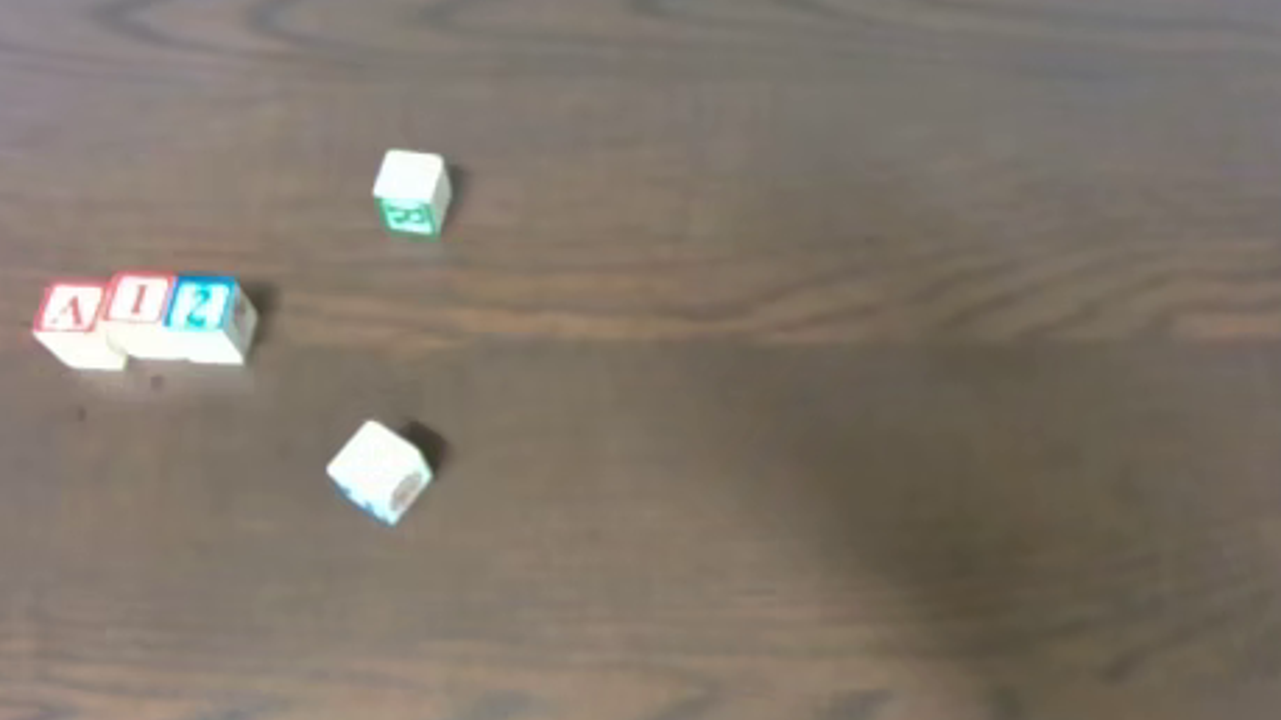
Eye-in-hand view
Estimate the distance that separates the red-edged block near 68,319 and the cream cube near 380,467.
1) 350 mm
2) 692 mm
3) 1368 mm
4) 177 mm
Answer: 4
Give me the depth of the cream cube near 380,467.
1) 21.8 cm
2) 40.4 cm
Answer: 2
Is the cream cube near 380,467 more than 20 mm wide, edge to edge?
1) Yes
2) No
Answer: 1
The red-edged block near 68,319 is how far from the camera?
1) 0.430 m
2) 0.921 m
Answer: 1
